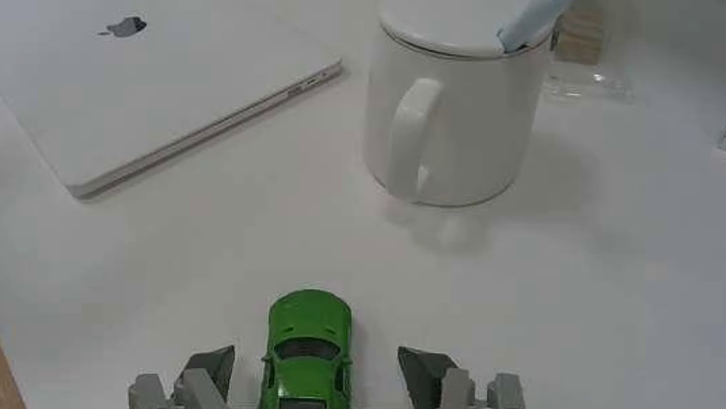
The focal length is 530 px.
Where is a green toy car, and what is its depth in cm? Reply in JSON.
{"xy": [308, 347], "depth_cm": 22.6}
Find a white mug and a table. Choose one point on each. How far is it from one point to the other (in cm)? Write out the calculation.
White mug: pixel (451, 90), depth ≈ 24.4 cm
Table: pixel (570, 321), depth ≈ 24.8 cm
Offset across the image ≈ 12.2 cm
Depth offset = 24.8 - 24.4 = 0.4 cm
Total distance = √(offset across the image² + depth offset²) = √(12.2² + 0.4²) = 12.2 cm
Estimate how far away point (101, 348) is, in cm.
25.2
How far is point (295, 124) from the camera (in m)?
0.357
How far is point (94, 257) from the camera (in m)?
0.289
